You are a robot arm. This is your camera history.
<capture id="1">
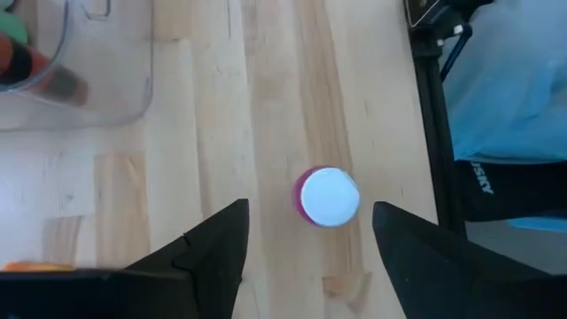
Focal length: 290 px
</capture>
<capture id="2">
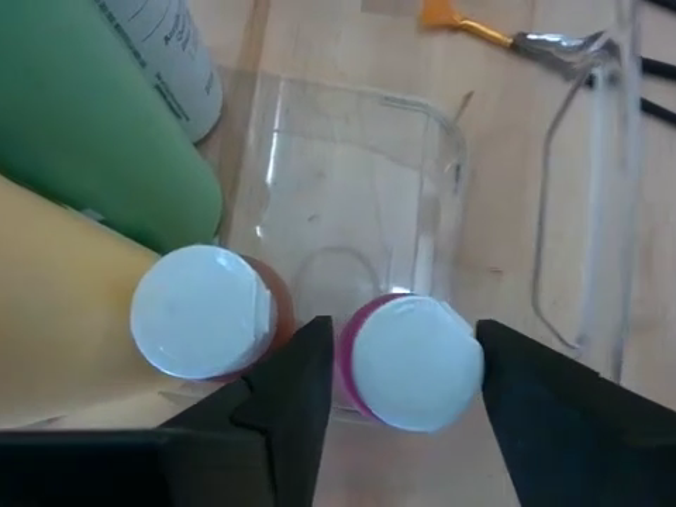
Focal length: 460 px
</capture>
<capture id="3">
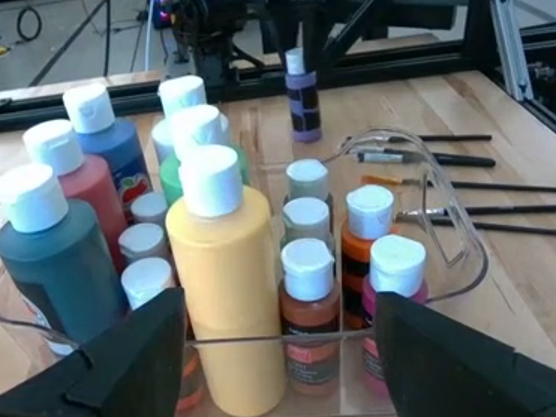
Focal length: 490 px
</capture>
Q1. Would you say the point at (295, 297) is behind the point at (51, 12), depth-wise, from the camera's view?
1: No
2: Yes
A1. 1: No

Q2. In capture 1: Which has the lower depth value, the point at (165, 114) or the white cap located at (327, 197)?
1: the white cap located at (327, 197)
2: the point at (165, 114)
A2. 1: the white cap located at (327, 197)

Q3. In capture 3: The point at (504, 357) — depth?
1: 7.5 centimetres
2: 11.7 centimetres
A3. 1: 7.5 centimetres

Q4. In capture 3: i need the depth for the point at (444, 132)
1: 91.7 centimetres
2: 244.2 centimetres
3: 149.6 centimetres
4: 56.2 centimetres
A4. 4: 56.2 centimetres

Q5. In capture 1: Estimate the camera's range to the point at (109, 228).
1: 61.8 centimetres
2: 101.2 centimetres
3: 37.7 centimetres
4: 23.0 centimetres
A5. 4: 23.0 centimetres

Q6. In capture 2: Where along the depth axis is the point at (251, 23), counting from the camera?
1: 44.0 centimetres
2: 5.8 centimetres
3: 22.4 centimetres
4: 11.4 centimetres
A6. 3: 22.4 centimetres

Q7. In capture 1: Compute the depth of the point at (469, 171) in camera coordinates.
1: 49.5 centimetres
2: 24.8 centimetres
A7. 1: 49.5 centimetres

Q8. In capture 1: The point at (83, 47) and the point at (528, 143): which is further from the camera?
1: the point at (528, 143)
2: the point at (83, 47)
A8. 1: the point at (528, 143)

